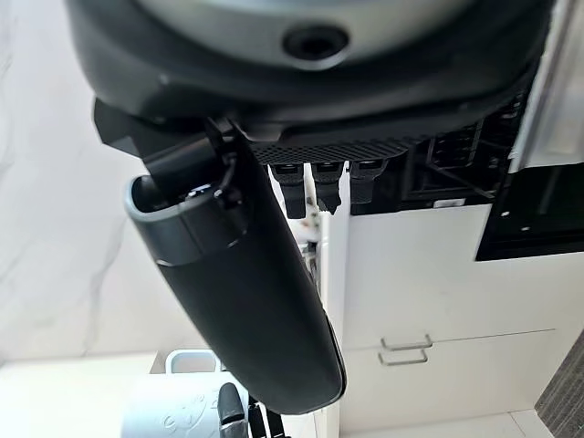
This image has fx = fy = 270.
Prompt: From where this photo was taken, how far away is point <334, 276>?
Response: 57.5 cm

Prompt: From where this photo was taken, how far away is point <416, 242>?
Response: 58.2 cm

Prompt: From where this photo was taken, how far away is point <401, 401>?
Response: 92.6 cm

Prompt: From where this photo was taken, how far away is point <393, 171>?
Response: 48.9 cm

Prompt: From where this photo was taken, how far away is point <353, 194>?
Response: 16.2 cm

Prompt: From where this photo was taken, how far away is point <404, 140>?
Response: 6.8 cm

